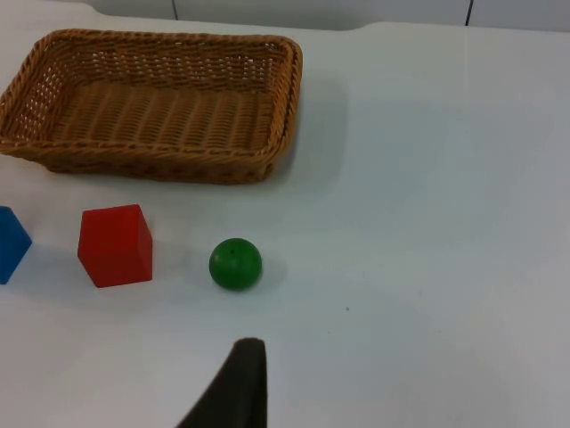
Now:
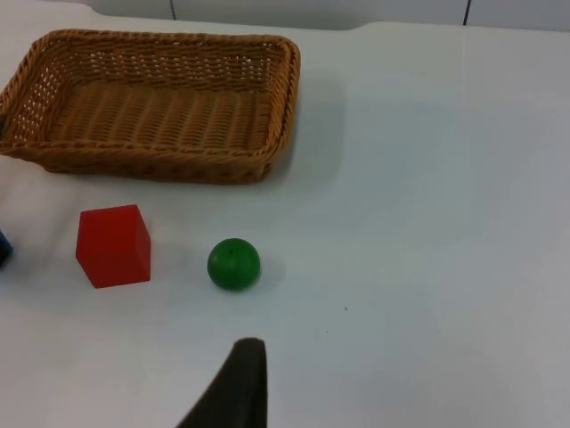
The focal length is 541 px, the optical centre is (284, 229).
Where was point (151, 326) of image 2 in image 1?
[153, 326]
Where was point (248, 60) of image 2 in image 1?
[250, 60]
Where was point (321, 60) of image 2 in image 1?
[322, 60]
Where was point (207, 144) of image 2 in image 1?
[209, 144]
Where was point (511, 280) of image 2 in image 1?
[512, 280]
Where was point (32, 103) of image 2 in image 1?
[34, 103]
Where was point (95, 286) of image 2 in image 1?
[97, 285]
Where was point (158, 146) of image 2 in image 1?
[161, 146]
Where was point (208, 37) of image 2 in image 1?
[210, 37]
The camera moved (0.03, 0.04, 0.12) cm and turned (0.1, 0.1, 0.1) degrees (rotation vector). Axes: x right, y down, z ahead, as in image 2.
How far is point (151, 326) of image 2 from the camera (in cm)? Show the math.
In image 1: (153, 326)
Lens distortion: small
With the camera's turn undone = (153, 326) rotated by (-0.1, -0.1, -0.1) degrees = (152, 327)
Disparity in x = 152 − 151 = 1 px, too small to triangulate
Estimated depth ≈ 44.2 cm
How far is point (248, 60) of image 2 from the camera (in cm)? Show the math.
In image 1: (250, 60)
Lens distortion: small
With the camera's turn undone = (250, 60) rotated by (-0.1, -0.1, -0.1) degrees = (249, 61)
Disparity in x = 249 − 248 = 1 px, too small to triangulate
Estimated depth ≈ 59.9 cm
